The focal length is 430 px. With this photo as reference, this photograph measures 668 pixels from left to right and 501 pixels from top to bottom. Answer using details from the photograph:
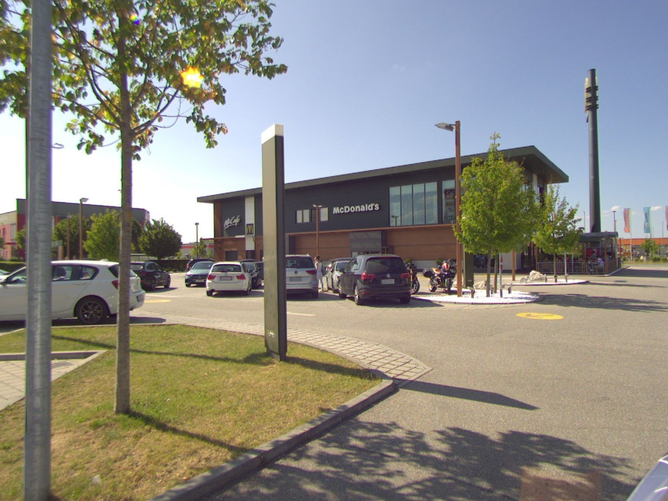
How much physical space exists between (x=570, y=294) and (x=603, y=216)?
3482cm

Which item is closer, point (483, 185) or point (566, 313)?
point (566, 313)

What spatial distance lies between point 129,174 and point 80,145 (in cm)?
44

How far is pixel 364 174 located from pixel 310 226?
9436 mm

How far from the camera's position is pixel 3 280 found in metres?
9.14

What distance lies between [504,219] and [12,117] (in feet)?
41.5

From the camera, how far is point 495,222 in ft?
45.4

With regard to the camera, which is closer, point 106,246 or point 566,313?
point 566,313

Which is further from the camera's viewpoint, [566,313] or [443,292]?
[443,292]

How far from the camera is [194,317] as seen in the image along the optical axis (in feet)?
35.6

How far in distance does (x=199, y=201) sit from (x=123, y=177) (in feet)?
179

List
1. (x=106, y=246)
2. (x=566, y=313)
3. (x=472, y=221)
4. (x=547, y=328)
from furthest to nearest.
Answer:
1. (x=106, y=246)
2. (x=472, y=221)
3. (x=566, y=313)
4. (x=547, y=328)

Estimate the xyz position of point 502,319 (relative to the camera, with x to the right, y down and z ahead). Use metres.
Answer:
(3.87, 1.52, 10.00)

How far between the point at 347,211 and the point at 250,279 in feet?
81.1

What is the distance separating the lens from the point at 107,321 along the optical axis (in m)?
10.2

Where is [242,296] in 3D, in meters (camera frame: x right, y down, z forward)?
(-3.66, 1.79, 17.21)

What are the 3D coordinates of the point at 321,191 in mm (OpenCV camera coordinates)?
(-1336, -6024, 45967)

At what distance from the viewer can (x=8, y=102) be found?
11.8ft

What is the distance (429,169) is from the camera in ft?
124

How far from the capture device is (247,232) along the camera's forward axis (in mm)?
52829

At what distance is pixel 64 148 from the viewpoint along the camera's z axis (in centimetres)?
264

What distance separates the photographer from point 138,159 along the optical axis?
4089 mm

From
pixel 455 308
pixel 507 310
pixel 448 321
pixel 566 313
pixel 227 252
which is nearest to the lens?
pixel 448 321
